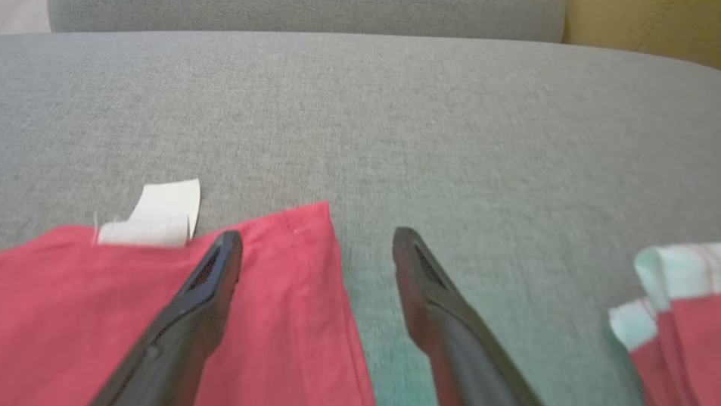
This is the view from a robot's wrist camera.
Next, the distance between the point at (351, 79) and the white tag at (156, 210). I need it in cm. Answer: Taking depth into account, the point at (351, 79) and the white tag at (156, 210) are 12.6 centimetres apart.
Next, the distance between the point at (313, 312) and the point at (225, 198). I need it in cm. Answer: Taking depth into account, the point at (313, 312) and the point at (225, 198) are 6.5 centimetres apart.
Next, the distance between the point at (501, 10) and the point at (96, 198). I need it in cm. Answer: Taking depth into account, the point at (501, 10) and the point at (96, 198) are 36.9 centimetres apart.
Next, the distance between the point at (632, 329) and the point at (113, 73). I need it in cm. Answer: Taking depth into account, the point at (632, 329) and the point at (113, 73) are 26.6 centimetres apart.
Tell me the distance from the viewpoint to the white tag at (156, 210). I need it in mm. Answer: The depth of the white tag at (156, 210) is 145 millimetres.
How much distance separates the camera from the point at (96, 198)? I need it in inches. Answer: From the lens, the point at (96, 198) is about 5.7 inches away.
